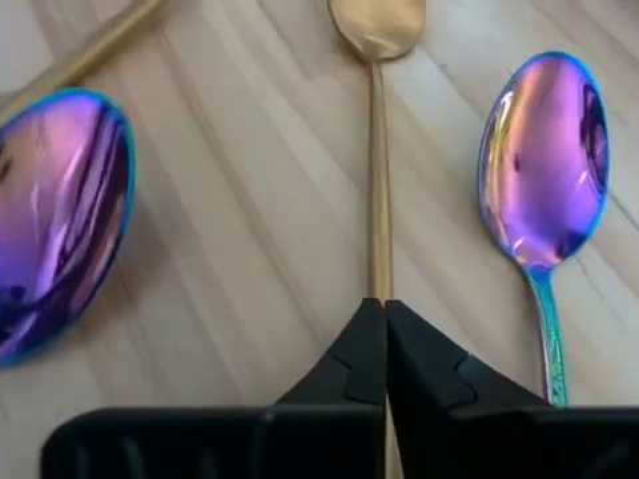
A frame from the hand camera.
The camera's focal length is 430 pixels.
Give me the depth of point (272, 77).
Approximately 145 millimeters.
Measure how far point (7, 338) and point (453, 244) are from each other.
Approximately 113 millimeters.
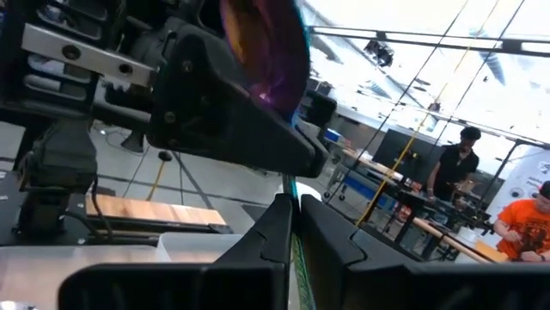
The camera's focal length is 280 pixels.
Give me the depth of point (491, 236).
Approximately 2316 millimeters.
Measure how far point (180, 210) and point (491, 236) are from each other.
Approximately 2679 millimeters.
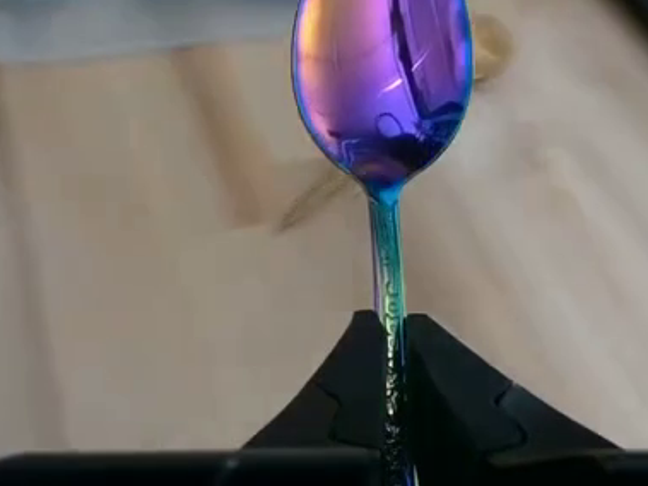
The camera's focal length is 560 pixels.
Give me the depth of point (23, 40).
Approximately 232 millimeters.
Measure how far point (583, 74) and point (23, 40) are from each other.
Approximately 296 millimeters.
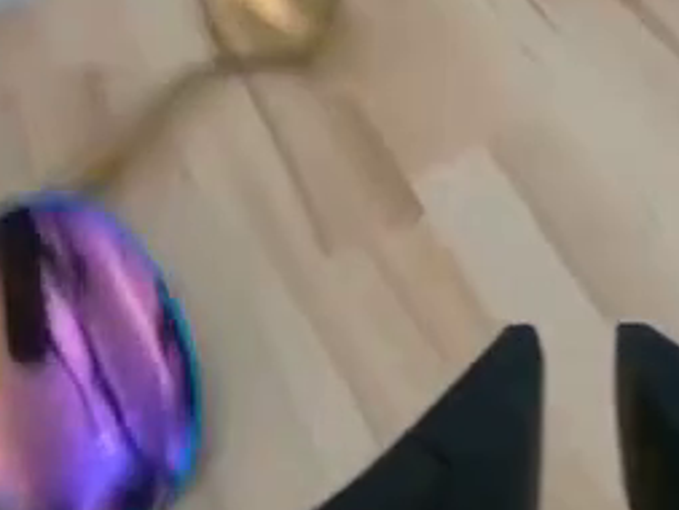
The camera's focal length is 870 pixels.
Give me the depth of point (264, 377).
Approximately 190 millimeters.
Measure how far point (371, 242) and point (524, 307) are from each other.
Approximately 39 millimeters.
